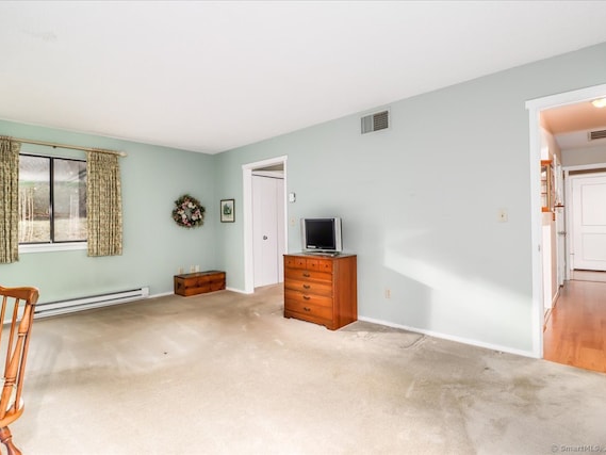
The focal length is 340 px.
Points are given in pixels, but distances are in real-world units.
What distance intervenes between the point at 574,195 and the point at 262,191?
6985 millimetres

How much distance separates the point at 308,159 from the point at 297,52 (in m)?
2.05

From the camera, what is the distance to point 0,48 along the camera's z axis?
251 centimetres

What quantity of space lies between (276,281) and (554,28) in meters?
5.37

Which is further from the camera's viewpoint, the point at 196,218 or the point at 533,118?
the point at 196,218

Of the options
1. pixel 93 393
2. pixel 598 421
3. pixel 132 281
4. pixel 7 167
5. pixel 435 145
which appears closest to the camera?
pixel 598 421

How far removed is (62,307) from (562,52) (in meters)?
6.13

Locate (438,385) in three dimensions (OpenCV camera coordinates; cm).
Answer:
(98, 114, 242)

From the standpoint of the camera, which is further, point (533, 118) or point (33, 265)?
point (33, 265)

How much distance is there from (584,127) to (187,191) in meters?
6.15

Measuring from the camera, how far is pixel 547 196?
14.1 feet

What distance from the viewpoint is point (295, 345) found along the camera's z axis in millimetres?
3237

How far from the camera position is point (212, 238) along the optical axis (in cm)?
631

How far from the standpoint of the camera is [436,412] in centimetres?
207

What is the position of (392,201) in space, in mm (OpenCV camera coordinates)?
(1012, -289, 3773)

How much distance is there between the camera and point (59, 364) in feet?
9.43

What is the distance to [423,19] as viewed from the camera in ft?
7.30

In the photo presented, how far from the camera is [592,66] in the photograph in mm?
2600

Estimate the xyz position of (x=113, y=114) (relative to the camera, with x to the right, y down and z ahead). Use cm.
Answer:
(-226, -135, 401)

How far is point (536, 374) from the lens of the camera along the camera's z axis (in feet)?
8.36

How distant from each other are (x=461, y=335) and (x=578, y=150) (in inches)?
207

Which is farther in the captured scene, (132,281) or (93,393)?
(132,281)

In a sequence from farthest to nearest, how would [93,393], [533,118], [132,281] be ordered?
1. [132,281]
2. [533,118]
3. [93,393]
